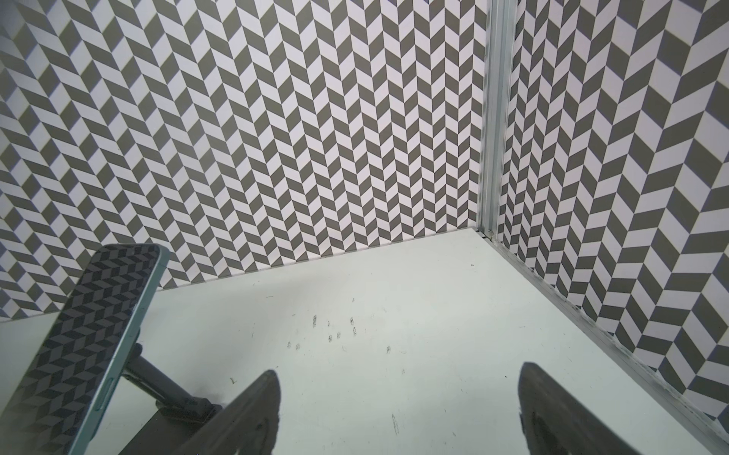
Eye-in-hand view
The range from the camera to the spot at pixel [163, 230] is seventeen inches.
From the spot at pixel [333, 383] to the spot at pixel [173, 356] it is eight inches.
distance from the spot at pixel [623, 272] to the spot at pixel [163, 230] is roughly twenty-seven inches
The distance from the camera to the spot at pixel [623, 272] comes out to twelve inches.
The picture puts the spot at pixel [177, 303] at a depth of sixteen inches.
The spot at pixel [333, 383] is at a depth of eleven inches.
The range from the camera to the spot at pixel [657, 249] is ten inches.
The spot at pixel [513, 401] lies at roughly nine inches from the camera.
